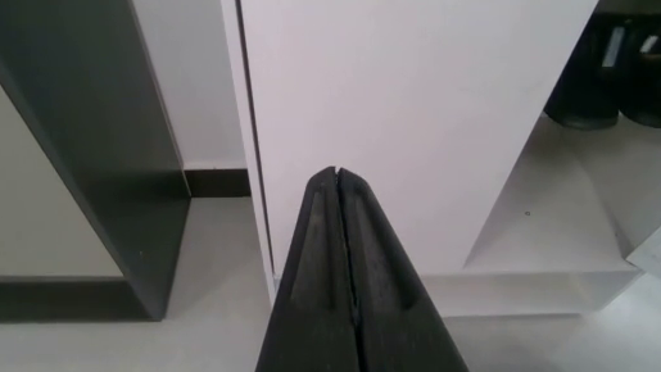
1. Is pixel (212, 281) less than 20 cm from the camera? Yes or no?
No
